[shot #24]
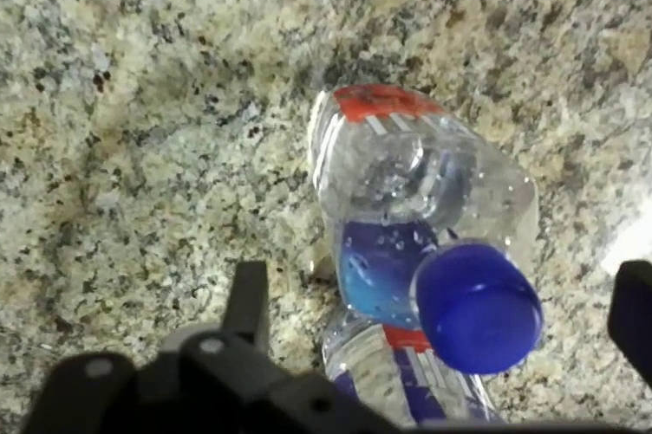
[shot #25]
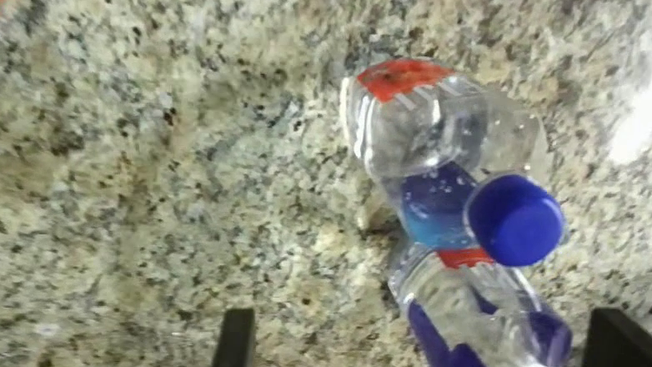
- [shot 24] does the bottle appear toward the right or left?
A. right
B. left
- A
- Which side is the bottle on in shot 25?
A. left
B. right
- B
